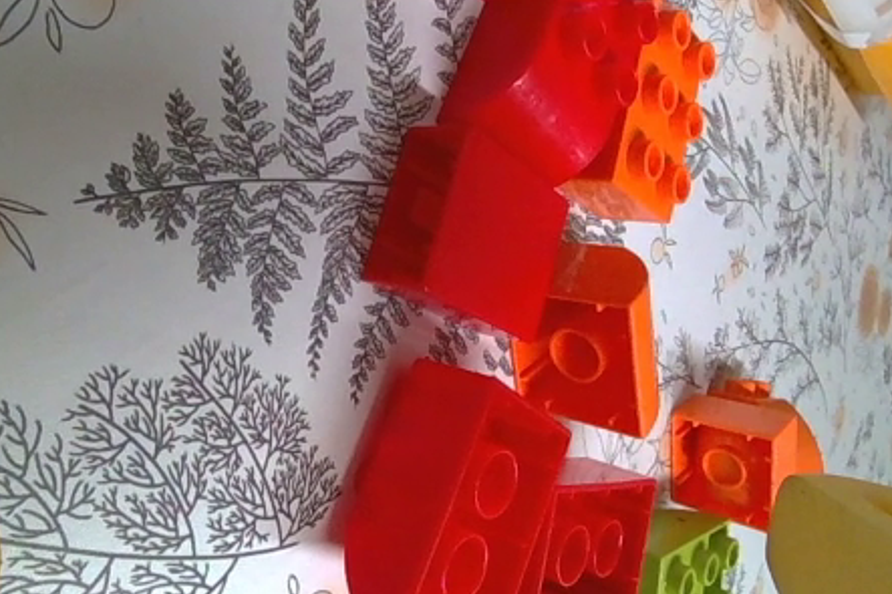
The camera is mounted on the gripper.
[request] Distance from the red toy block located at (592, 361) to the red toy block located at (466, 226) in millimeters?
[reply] 50 millimeters
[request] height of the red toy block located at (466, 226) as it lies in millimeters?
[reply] 16 millimeters
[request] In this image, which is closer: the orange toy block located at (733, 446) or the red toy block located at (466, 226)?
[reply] the red toy block
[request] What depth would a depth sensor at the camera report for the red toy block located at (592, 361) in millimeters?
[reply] 168 millimeters
